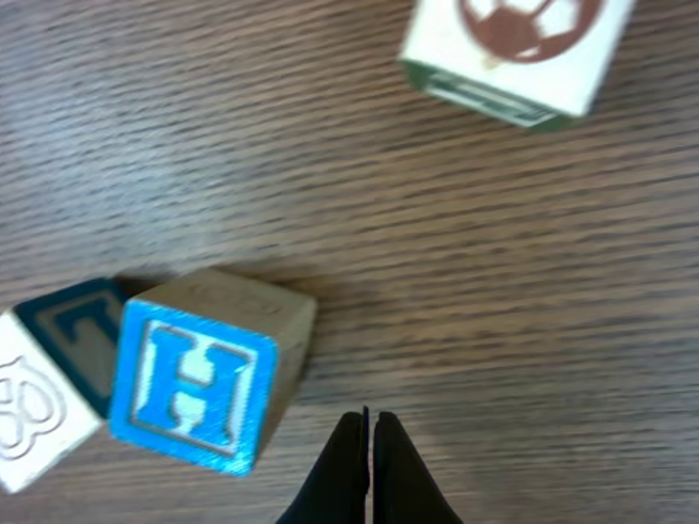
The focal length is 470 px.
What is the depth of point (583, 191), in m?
0.100
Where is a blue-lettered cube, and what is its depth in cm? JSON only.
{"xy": [217, 328], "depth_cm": 8.5}
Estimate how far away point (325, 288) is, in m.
0.111
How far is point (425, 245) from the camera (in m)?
0.106
